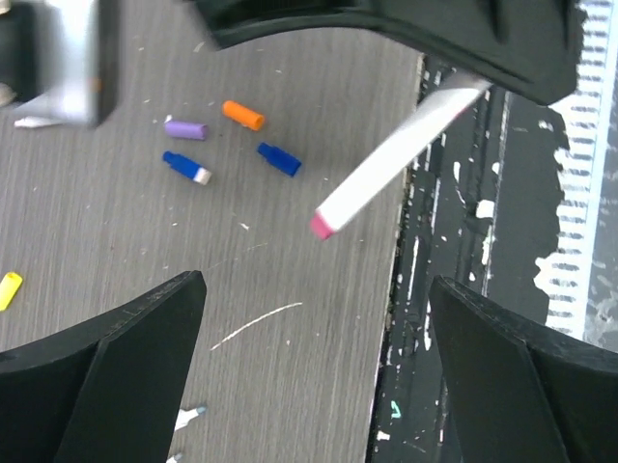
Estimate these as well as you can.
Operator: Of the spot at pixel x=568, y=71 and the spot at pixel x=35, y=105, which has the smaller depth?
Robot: the spot at pixel x=35, y=105
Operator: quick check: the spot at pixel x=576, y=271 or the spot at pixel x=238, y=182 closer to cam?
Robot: the spot at pixel x=576, y=271
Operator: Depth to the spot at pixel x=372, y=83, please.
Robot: 0.310 m
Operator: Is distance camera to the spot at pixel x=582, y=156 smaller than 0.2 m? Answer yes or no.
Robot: no
